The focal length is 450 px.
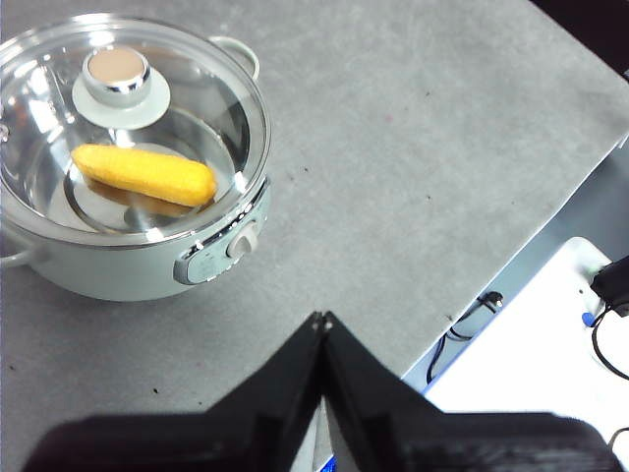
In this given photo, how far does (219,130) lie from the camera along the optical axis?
0.48 m

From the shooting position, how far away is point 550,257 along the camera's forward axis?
601mm

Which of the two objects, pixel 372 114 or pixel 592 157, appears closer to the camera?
pixel 372 114

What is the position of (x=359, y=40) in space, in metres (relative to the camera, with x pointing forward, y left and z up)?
(0.684, -0.057, 0.299)

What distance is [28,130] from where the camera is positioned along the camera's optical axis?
15.19 inches

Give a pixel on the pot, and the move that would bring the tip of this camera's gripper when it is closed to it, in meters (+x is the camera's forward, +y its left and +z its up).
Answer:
[127,274], offset (0.228, 0.156, -0.004)

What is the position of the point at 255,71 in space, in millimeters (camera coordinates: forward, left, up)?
(458, 68, 169)

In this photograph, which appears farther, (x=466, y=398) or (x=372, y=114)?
(x=372, y=114)

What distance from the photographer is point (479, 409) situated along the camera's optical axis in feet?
1.58

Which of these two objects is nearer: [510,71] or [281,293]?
[281,293]

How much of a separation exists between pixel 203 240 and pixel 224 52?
0.19 meters

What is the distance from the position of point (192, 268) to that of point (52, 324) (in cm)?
15.4

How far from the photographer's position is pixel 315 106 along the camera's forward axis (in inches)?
23.87

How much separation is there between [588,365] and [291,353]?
55.3 centimetres

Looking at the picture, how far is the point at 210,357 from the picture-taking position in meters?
0.43

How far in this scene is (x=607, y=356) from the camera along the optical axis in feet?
1.78

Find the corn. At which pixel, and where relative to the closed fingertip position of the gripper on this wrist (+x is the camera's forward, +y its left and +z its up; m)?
(143, 174), offset (0.267, 0.159, 0.082)

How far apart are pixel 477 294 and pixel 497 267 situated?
0.05 m

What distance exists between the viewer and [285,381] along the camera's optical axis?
0.09m
